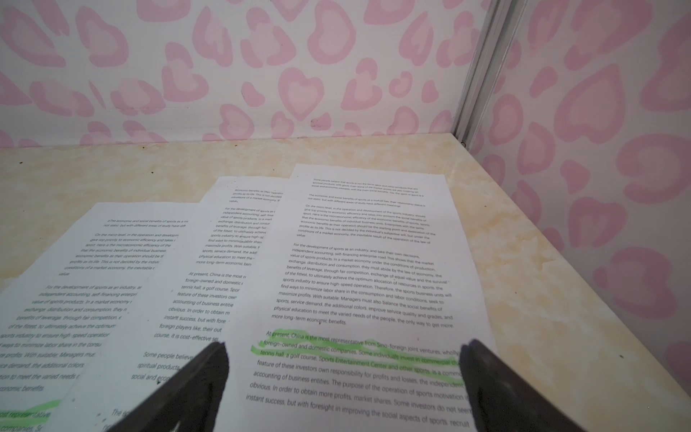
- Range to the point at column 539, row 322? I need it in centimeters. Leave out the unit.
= 19.7
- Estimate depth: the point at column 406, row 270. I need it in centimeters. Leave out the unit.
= 22.9
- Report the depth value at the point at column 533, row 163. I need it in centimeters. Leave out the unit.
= 34.0
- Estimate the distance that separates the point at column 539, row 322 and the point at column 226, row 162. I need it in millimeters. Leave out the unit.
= 394
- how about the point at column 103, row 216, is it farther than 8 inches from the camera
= yes
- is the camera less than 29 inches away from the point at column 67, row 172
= yes
